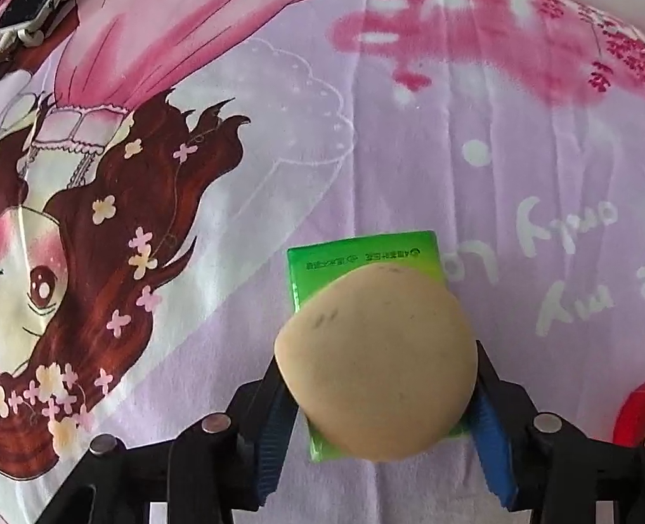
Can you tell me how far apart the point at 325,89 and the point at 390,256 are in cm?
9.6

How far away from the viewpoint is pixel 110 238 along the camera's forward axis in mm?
147

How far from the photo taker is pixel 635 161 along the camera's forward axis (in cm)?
15.4

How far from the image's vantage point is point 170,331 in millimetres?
134

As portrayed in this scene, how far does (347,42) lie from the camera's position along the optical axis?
17.8cm

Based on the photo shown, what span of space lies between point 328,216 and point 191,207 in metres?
0.055

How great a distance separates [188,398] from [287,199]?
0.271ft

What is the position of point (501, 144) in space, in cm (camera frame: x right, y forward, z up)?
(8.0, 15.6, 5.3)

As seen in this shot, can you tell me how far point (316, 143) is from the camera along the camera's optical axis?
157 mm

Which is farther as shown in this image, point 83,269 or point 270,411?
point 83,269

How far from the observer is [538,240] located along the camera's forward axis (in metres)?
0.142

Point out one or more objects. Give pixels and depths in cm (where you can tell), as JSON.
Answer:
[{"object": "round beige puff", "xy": [375, 359], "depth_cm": 8.8}, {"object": "green pack", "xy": [359, 259]}]

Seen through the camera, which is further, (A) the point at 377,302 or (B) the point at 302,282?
(B) the point at 302,282

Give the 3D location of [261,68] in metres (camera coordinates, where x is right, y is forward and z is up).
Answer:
(-0.032, 0.173, 0.093)

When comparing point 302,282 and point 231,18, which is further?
point 231,18

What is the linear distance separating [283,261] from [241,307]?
2.2 centimetres

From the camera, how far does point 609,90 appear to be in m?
0.170

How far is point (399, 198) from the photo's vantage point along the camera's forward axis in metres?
0.148
